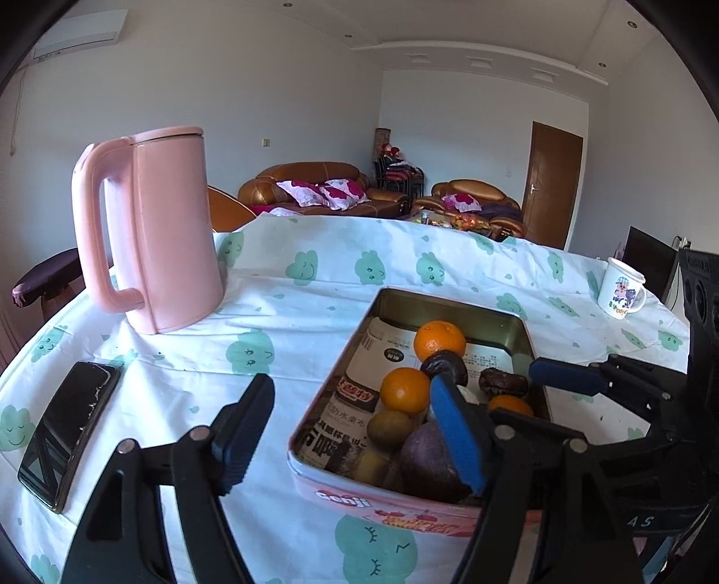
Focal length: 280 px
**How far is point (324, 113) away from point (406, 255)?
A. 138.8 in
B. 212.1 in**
A

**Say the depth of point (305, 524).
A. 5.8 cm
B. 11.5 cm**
B

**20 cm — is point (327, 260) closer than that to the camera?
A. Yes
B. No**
B

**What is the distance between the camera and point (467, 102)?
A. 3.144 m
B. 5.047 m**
A

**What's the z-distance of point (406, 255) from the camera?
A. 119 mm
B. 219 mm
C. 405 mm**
C

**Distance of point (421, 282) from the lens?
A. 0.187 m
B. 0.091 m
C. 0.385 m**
C

